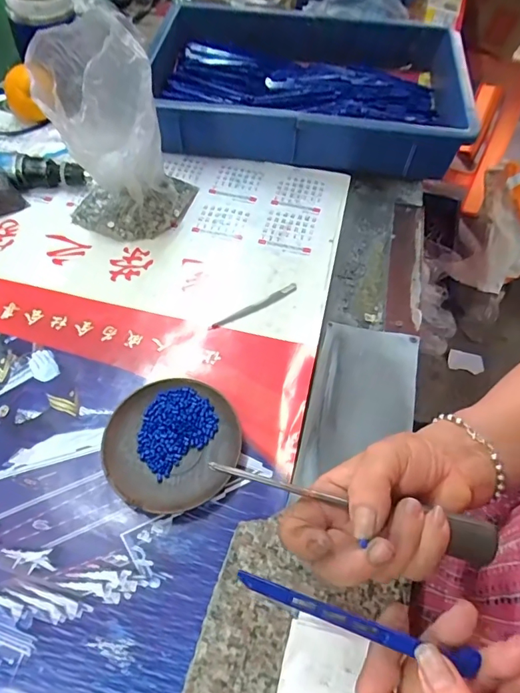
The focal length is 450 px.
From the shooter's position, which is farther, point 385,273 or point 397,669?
point 385,273

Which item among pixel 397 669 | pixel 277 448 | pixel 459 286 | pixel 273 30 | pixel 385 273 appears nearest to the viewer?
pixel 397 669

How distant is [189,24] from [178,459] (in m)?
0.662

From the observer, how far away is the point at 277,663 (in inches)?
11.57

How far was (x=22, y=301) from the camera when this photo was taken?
0.473 m

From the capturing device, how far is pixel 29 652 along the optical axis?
311 millimetres

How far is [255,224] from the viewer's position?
0.551m

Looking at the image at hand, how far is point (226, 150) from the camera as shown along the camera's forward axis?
1.981ft

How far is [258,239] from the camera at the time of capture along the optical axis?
537mm

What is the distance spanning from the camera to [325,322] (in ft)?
1.524

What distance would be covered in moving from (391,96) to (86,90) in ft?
1.546

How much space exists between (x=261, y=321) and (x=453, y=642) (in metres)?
0.314

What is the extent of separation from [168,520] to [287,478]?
0.339 feet

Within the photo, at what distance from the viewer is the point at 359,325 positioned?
46.7 centimetres

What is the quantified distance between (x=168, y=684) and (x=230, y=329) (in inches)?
11.65

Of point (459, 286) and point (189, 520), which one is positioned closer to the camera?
point (189, 520)

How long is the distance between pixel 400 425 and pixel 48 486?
31.0 centimetres

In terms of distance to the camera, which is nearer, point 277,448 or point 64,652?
point 64,652

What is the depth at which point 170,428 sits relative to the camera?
39.1 cm

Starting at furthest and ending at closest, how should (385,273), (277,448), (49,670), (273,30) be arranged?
(273,30)
(385,273)
(277,448)
(49,670)

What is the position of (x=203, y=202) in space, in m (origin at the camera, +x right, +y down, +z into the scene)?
(-0.072, -0.183, 0.569)

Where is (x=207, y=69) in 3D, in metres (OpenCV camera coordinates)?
(-0.079, -0.415, 0.675)

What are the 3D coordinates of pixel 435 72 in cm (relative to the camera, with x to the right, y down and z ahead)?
(27.6, -43.2, 72.1)
